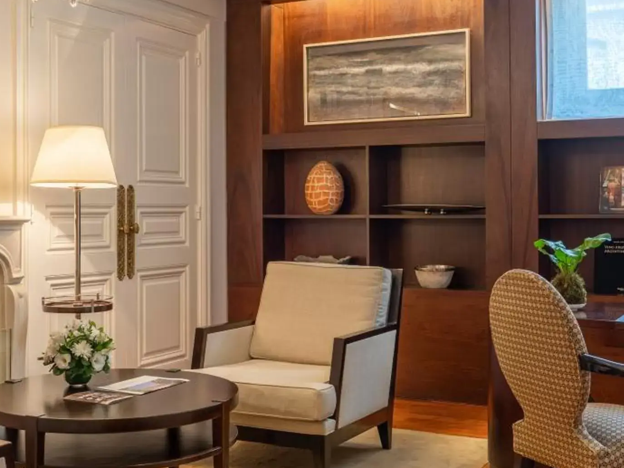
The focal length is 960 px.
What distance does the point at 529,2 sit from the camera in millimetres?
5628

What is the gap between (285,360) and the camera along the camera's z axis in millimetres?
4568

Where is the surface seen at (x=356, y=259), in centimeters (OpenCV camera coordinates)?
(29, 17, 639)

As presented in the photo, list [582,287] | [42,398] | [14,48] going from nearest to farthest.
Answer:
[42,398]
[582,287]
[14,48]

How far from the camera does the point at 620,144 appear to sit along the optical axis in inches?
224

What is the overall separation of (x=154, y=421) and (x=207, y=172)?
11.8ft

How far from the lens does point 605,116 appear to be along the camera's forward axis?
18.2 ft

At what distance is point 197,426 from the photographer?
356 centimetres

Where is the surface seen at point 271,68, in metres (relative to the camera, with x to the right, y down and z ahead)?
(-0.28, -1.12, 6.52)

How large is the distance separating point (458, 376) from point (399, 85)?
186cm

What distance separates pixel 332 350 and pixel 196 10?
2967mm

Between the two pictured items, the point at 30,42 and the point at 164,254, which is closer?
the point at 30,42

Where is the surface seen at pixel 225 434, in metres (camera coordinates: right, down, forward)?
(-0.29, 0.68, 3.20)

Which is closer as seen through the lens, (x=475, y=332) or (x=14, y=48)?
(x=14, y=48)

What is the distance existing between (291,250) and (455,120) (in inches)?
58.0

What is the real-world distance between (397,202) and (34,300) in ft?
8.37

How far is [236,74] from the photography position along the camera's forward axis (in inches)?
254

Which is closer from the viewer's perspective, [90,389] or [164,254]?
[90,389]

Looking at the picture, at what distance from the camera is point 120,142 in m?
5.56

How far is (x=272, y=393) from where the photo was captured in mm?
3972

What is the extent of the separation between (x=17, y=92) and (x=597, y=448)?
3.28 meters

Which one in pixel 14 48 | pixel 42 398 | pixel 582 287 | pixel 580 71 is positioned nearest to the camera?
pixel 42 398

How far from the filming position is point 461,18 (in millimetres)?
6111
